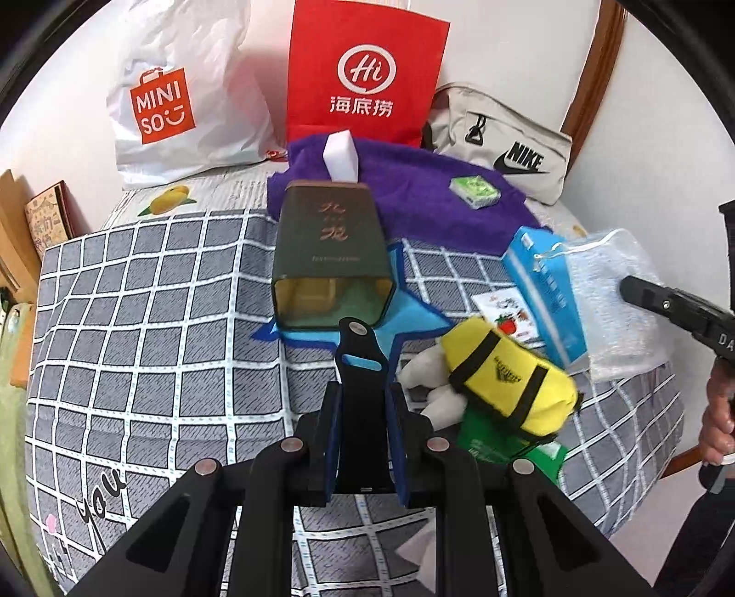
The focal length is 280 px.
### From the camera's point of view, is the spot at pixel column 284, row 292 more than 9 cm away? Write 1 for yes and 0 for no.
1

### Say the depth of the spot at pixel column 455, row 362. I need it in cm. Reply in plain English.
The spot at pixel column 455, row 362 appears at a camera distance of 17.4 cm.

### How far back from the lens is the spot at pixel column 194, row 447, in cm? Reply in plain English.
The spot at pixel column 194, row 447 lies at roughly 14.4 cm from the camera.

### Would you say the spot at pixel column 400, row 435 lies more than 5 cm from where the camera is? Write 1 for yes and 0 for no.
1

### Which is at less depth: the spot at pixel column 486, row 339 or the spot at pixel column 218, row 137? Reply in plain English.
Comparing the spot at pixel column 486, row 339 and the spot at pixel column 218, row 137, the smaller distance from the camera belongs to the spot at pixel column 486, row 339.

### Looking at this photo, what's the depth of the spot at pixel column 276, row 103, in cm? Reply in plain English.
The distance from the camera to the spot at pixel column 276, row 103 is 34.7 cm.

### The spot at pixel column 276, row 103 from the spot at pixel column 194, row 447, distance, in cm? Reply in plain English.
Taking depth into account, the spot at pixel column 276, row 103 and the spot at pixel column 194, row 447 are 48.2 cm apart.

